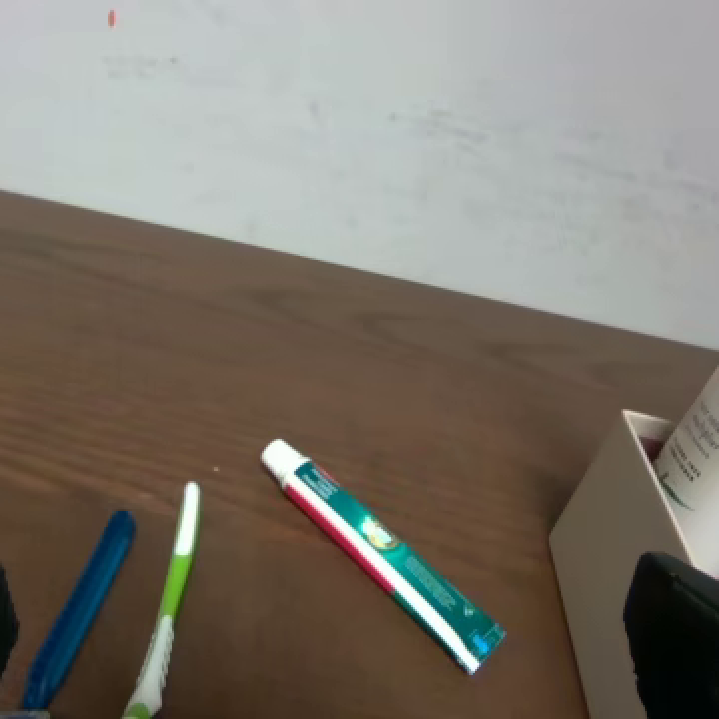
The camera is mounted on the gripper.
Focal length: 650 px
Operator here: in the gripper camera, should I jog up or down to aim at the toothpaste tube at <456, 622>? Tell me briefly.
Go down.
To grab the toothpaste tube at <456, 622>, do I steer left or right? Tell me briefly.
Right, as far as I can tell.
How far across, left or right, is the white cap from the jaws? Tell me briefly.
Roughly 0.013m to the left.
